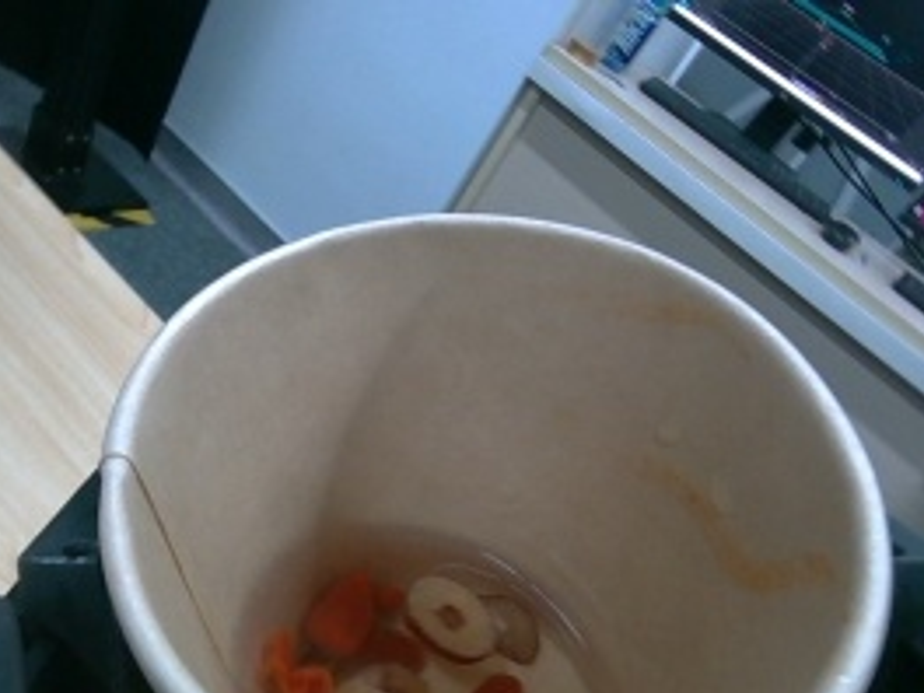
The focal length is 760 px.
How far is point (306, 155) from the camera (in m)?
1.623
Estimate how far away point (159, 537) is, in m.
0.080
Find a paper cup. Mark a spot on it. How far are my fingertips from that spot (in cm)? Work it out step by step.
Where the fingertips would meet: pixel (439, 464), depth: about 11.2 cm
Paper cup: pixel (477, 379), depth: about 12.0 cm
Ahead = object depth - fingertip depth = 12.0 - 11.2 = 0.8 cm
Right of the fingertips: about 0.7 cm
Down from the fingertips: about -1.3 cm
Straight-line distance = sqrt(ahead^2 + right^2 + down^2) = sqrt(0.8^2 + 0.7^2 + (-1.3)^2) = 1.7 cm
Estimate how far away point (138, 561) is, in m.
0.068
